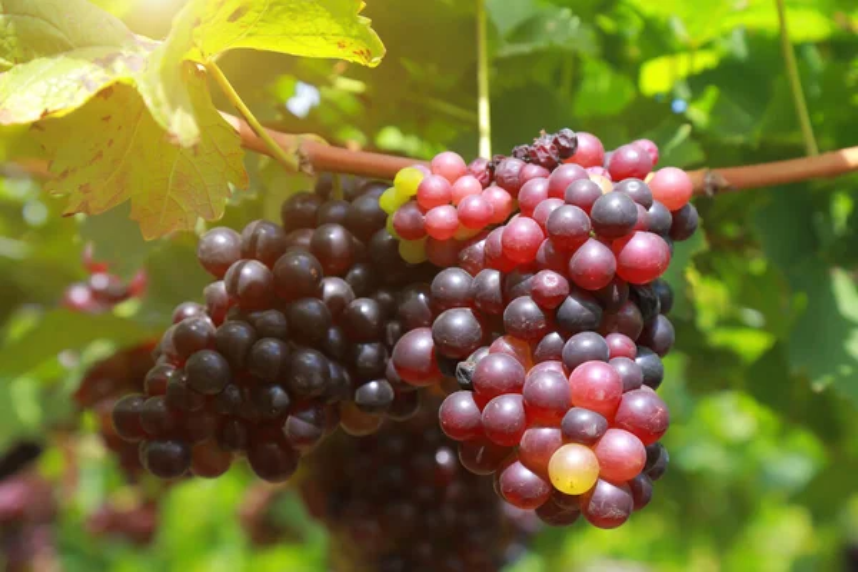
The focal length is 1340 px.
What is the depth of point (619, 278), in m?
0.501
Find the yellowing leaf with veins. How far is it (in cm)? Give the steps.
Pixel: (143, 160)
Edge pixels: (43, 145), (246, 176)
Span in the image = sqrt((246 - 43)**2 + (176 - 145)**2) = 205 px
Actual span ~ 8.1 cm
Distance = focal length * actual span / span in the image = 1340 * 8.1 / 205 = 52.9 cm
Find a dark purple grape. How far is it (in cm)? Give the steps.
Pixel: (333, 249)
Edge pixels: (323, 225), (342, 275)
Span in the image = sqrt((342 - 323)**2 + (275 - 225)**2) = 53 px
Actual span ~ 2.2 cm
Distance = focal length * actual span / span in the image = 1340 * 2.2 / 53 = 55.6 cm
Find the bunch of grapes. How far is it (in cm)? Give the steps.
Pixel: (551, 322)
Edge pixels: (534, 162), (568, 522)
Span in the image = sqrt((568 - 534)**2 + (522 - 162)**2) = 362 px
Actual span ~ 13.4 cm
Distance = focal length * actual span / span in the image = 1340 * 13.4 / 362 = 49.6 cm
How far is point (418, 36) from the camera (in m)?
0.692
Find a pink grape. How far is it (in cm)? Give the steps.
Pixel: (641, 258)
Edge pixels: (617, 262), (669, 250)
Span in the image = sqrt((669 - 617)**2 + (262 - 250)**2) = 53 px
Actual span ~ 2.0 cm
Distance = focal length * actual span / span in the image = 1340 * 2.0 / 53 = 50.6 cm
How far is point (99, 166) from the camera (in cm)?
52.7
